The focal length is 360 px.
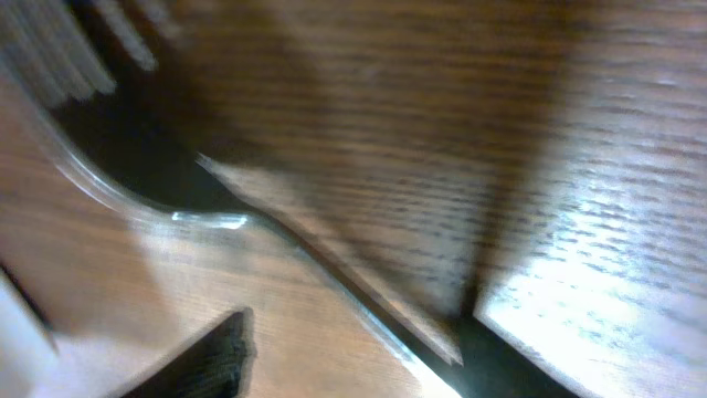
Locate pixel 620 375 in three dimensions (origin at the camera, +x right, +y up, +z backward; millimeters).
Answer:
(70, -46, -92)

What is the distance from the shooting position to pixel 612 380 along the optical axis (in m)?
0.094

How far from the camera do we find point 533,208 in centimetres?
7.2

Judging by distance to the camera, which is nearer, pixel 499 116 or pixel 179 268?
pixel 499 116

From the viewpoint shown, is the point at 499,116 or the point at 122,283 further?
the point at 122,283

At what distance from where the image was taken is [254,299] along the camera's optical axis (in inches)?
4.53

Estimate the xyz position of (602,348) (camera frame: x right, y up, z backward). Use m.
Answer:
(0.063, -0.038, -0.089)

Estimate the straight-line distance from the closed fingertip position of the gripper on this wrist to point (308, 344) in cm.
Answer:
3.4

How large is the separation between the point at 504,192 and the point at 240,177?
6.0 centimetres

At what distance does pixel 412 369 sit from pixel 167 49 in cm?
11.2

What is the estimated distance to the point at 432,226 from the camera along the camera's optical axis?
0.081m

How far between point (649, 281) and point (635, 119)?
38 mm

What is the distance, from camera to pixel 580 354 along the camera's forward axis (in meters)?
0.092

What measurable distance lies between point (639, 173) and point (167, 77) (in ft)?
0.312

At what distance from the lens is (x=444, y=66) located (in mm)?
62

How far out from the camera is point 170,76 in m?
0.077

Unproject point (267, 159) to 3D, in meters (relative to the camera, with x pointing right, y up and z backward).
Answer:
(-0.019, 0.009, -0.083)

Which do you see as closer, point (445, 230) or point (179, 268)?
point (445, 230)

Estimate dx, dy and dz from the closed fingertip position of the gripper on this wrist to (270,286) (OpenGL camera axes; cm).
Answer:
(-2.4, 0.8, -1.5)

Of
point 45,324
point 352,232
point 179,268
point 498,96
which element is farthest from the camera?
point 45,324

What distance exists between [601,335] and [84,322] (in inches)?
7.74

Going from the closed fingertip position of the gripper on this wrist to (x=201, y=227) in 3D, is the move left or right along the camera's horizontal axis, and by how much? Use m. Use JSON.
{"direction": "left", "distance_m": 0.042}

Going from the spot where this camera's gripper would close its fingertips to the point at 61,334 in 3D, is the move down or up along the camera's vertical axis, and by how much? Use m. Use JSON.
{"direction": "down", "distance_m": 0.032}

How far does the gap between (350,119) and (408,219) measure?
1.04 inches

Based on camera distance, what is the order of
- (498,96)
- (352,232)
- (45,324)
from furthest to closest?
(45,324), (352,232), (498,96)

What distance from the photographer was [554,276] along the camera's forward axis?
0.081 m

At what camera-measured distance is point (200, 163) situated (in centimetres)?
8.9
